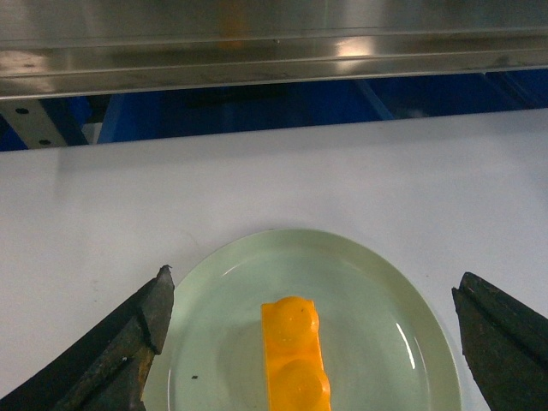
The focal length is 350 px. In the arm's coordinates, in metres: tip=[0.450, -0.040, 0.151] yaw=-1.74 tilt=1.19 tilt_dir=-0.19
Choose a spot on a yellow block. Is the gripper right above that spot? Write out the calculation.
Yellow block: at (295, 354)
Spot straight below the gripper: (298, 364)
Error right in the image ≈ -0.001 m
Error up in the image ≈ 0.004 m
Image right, in the arm's axes = (cos(yaw), sin(yaw)) = (cos(-1.74), sin(-1.74)) = (-0.168, -0.986)
Image up, in the arm's axes = (-sin(yaw), cos(yaw)) = (0.986, -0.168)
Move = error right × image right + error up × image up = -0.001 × (-0.168, -0.986) + 0.004 × (0.986, -0.168) = (0.004, 0.000) m
New position = tip + move = (0.450, -0.040) + (0.004, 0.000) = (0.454, -0.040) m
Length of the move = √(0.004² + 0.000²) = 0.004 m
Lined up (within 0.02 m)? 0.004 < 0.02, so yes
